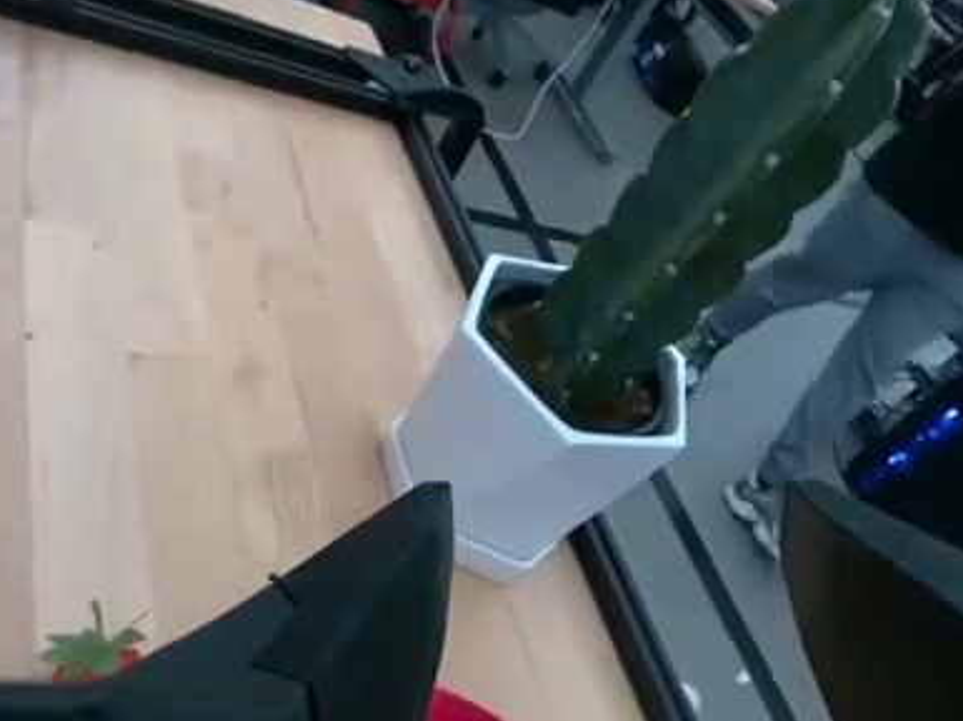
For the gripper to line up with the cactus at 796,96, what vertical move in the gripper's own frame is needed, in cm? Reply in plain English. It's 4.7 cm up.
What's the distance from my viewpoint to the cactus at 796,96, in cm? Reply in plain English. Its depth is about 31.7 cm.
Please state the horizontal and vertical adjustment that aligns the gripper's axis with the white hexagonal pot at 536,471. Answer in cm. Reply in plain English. The gripper should go 1.1 cm left and 12.6 cm down.
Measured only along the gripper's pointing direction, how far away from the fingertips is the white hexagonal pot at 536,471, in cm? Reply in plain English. Approx. 25.7 cm.
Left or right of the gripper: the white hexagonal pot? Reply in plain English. left
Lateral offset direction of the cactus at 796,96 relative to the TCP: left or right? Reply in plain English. Right, judging by the image.
